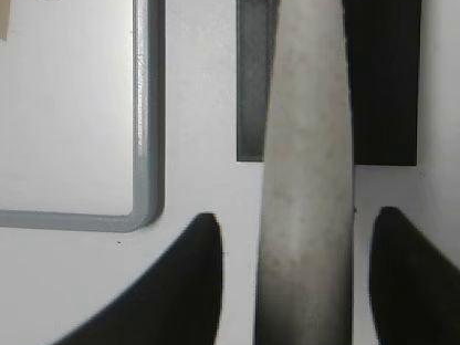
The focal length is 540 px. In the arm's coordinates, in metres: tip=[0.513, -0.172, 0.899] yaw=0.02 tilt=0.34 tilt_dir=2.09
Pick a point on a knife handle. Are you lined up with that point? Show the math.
Knife handle: at (306, 174)
Spot straight below the gripper: (297, 255)
Error right in the picture ≈ 0.004 m
Error up in the picture ≈ 0.022 m
Picture right, in the arm's axes = (cos(yaw), sin(yaw)) = (cos(0.02), sin(0.02)) = (1.000, 0.020)
Picture up, in the arm's axes = (-sin(yaw), cos(yaw)) = (-0.020, 1.000)
Move = error right · picture right + error up · picture up = 0.004 · (1.000, 0.020) + 0.022 · (-0.020, 1.000) = (0.004, 0.022) m
New position = tip + move = (0.513, -0.172) + (0.004, 0.022) = (0.517, -0.150) m
Length of the move = √(0.004² + 0.022²) = 0.022 m
Lined up (within 0.02 m)? 0.022 ≥ 0.02, so no
